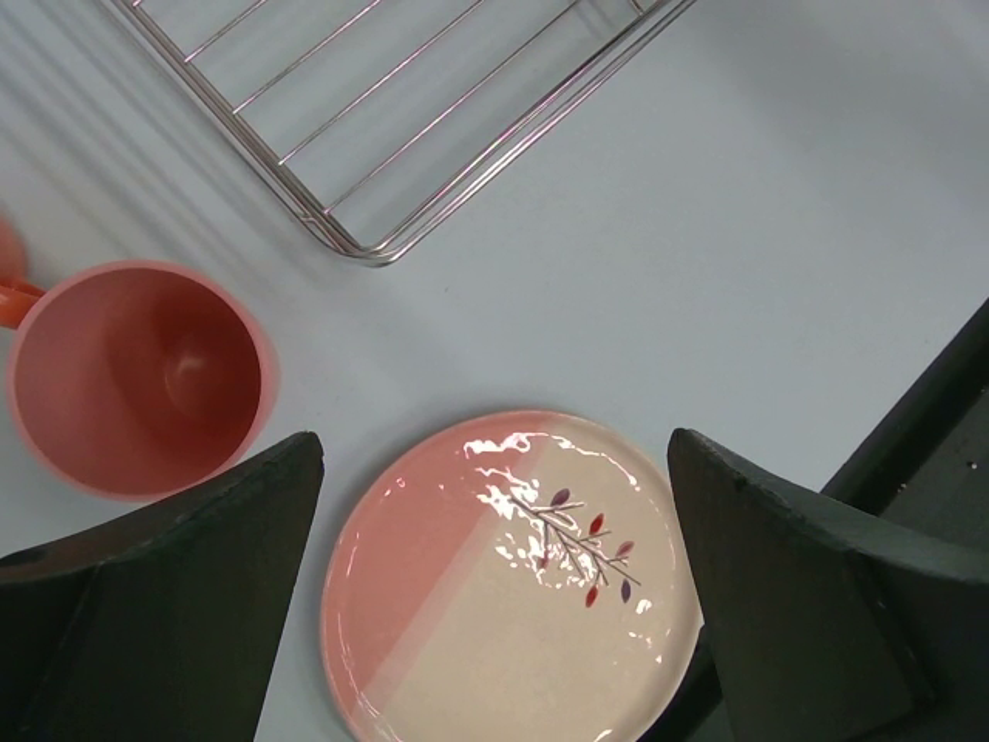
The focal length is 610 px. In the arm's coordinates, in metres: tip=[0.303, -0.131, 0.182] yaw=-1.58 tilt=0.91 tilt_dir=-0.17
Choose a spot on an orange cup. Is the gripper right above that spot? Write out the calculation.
Orange cup: pixel (142, 374)
Spot straight below the gripper: (430, 413)
Gap right in the image ≈ -0.131 m
Gap up in the image ≈ 0.020 m
Image right, in the arm's axes = (cos(yaw), sin(yaw)) = (cos(-1.58), sin(-1.58)) = (-0.009, -1.000)
Image up, in the arm's axes = (-sin(yaw), cos(yaw)) = (1.000, -0.009)
Move = gap right · image right + gap up · image up = -0.131 · (-0.009, -1.000) + 0.020 · (1.000, -0.009) = (0.021, 0.131) m
Goal = tip + move = (0.303, -0.131) + (0.021, 0.131) = (0.324, 0.000) m
Distance to move = √(0.021² + 0.131²) = 0.133 m
Lined up (within 0.02 m)? 0.133 ≥ 0.02, so no
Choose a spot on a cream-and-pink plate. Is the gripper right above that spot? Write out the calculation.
Cream-and-pink plate: pixel (510, 599)
Spot straight below the gripper: (430, 413)
Gap right in the image ≈ 0.042 m
Gap up in the image ≈ -0.101 m
Image right, in the arm's axes = (cos(yaw), sin(yaw)) = (cos(-1.58), sin(-1.58)) = (-0.009, -1.000)
Image up, in the arm's axes = (-sin(yaw), cos(yaw)) = (1.000, -0.009)
Move = gap right · image right + gap up · image up = 0.042 · (-0.009, -1.000) + (-0.101) · (1.000, -0.009) = (-0.101, -0.041) m
Goal = tip + move = (0.303, -0.131) + (-0.101, -0.041) = (0.202, -0.172) m
Distance to move = √((-0.101)² + (-0.041)²) = 0.109 m
Lined up (within 0.02 m)? 0.109 ≥ 0.02, so no
